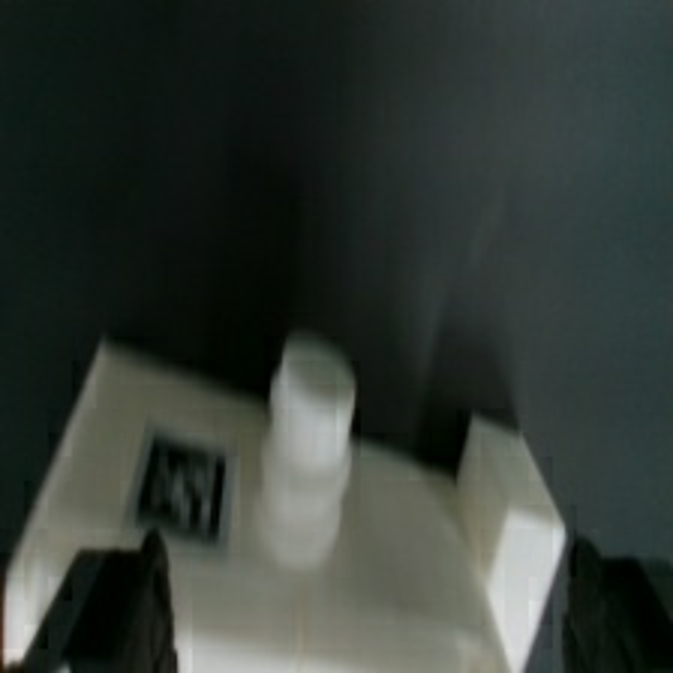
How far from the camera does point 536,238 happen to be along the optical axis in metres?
0.156

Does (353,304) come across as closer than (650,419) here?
Yes

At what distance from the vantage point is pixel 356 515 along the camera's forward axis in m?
0.143

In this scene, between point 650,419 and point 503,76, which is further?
point 650,419

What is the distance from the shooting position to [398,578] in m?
0.134

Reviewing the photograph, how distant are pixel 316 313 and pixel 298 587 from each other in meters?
0.051

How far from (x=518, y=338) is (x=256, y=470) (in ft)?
0.302

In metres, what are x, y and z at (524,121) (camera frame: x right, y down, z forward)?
(0.056, -0.036, 0.146)

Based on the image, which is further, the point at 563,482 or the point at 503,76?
the point at 563,482

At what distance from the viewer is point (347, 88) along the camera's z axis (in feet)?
0.450

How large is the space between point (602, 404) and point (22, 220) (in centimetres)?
19.3

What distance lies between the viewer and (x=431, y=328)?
15.9 cm

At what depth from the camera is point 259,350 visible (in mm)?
153

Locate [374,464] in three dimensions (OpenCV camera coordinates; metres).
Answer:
(0.011, 0.026, 0.163)

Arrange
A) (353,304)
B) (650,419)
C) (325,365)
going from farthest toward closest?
(650,419)
(353,304)
(325,365)

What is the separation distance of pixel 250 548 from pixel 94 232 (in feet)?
0.228

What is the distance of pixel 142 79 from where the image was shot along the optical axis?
0.426 feet

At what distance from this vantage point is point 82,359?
146 mm

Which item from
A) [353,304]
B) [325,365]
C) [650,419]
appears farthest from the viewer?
[650,419]

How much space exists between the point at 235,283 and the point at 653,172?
137 mm

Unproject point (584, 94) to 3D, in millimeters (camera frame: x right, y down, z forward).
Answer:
(75, -41, 146)

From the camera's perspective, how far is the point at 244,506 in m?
0.129

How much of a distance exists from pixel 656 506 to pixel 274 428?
0.161 metres
